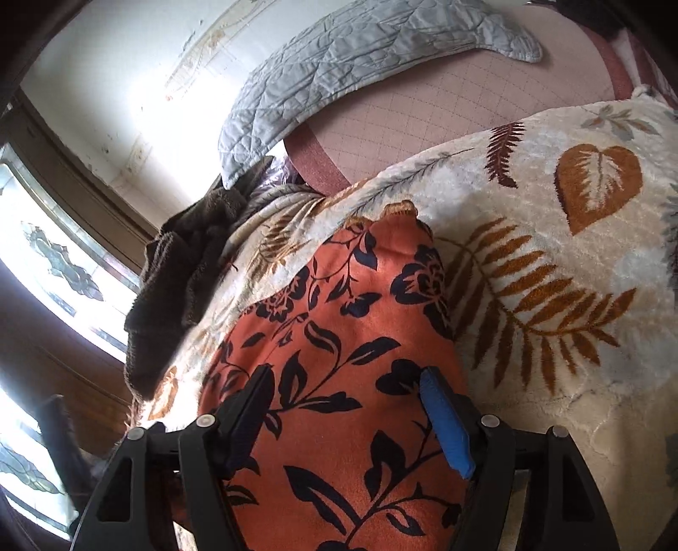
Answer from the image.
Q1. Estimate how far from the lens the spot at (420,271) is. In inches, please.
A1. 6.4

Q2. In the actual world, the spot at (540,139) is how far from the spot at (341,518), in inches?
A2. 16.7

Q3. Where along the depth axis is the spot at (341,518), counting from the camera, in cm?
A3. 9.3

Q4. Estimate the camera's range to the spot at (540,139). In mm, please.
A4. 217

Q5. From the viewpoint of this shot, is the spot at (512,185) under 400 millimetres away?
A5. yes

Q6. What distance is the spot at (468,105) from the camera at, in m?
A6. 0.303

